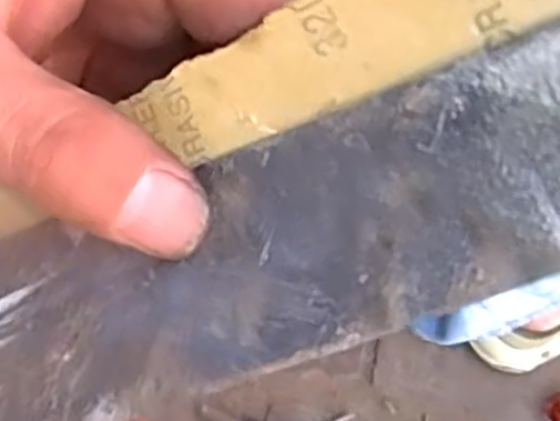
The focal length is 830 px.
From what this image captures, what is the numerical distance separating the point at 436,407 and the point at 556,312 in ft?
0.453

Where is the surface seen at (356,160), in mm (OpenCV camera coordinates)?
(13, -8, 138)

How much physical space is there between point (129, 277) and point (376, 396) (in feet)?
2.112

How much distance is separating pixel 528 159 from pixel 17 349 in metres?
0.102

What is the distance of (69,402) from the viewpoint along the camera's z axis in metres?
0.153

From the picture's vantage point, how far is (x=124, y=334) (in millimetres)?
152

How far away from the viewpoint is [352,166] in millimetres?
138

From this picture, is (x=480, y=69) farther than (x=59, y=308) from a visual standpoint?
No

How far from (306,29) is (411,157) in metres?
0.030

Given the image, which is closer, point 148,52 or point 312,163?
point 312,163

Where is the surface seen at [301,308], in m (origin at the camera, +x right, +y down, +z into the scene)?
(0.003, 0.016, 0.138)

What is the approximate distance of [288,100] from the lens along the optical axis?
0.487ft

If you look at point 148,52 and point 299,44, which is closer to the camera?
point 299,44

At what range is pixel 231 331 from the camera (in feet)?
0.469

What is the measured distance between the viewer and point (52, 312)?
0.525ft

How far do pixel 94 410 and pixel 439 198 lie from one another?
0.238 feet

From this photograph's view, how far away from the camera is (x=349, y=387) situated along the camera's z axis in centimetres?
76.0

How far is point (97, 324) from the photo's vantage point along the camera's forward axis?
0.509 feet

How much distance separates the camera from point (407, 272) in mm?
130

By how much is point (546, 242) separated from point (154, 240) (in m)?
0.065

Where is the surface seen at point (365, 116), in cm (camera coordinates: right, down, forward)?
(1.4, -1.6, 14.0)
